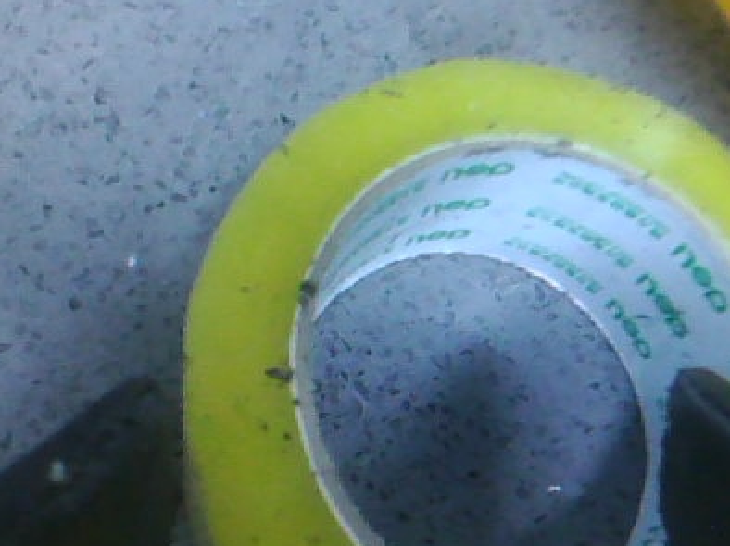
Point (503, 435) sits eighteen centimetres from the camera.
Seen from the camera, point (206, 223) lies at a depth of eighteen centimetres.
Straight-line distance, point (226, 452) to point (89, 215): eight centimetres.
